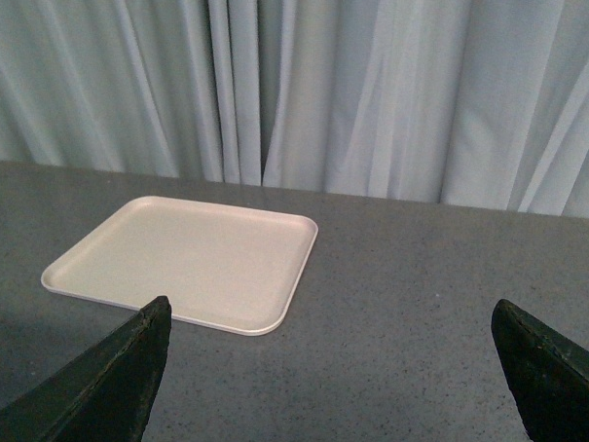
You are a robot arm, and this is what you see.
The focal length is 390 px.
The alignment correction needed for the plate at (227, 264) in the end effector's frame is 102 millimetres left and 223 millimetres down.
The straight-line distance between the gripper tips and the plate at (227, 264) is 407 millimetres.
